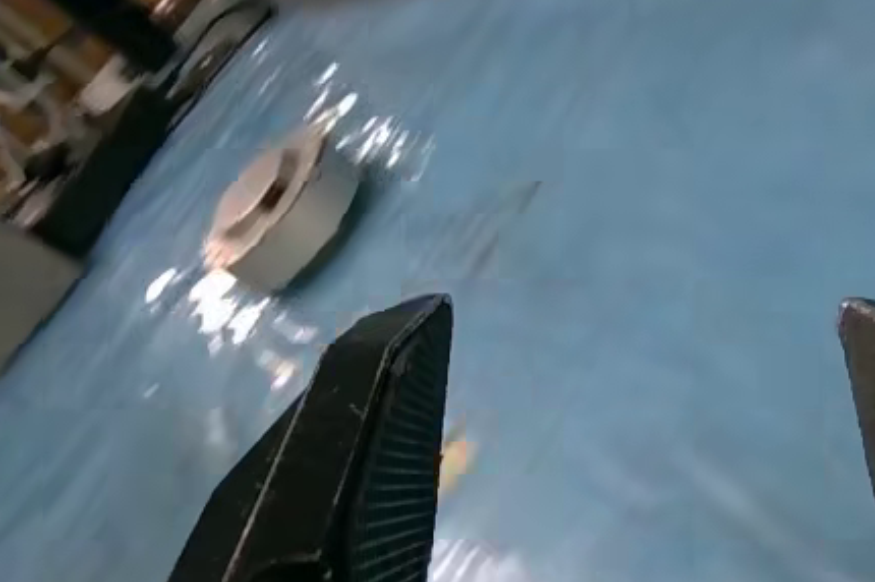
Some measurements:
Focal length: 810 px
(1) What's the distance from my viewpoint to the housing located at column 287, row 212 (cm)? Tell me briefly.
Solution: I'd estimate 39.3 cm.
(2) What's the grasp width for the housing located at column 287, row 212 (cm)? Tell me briefly.
Solution: I'd say 8.1 cm.
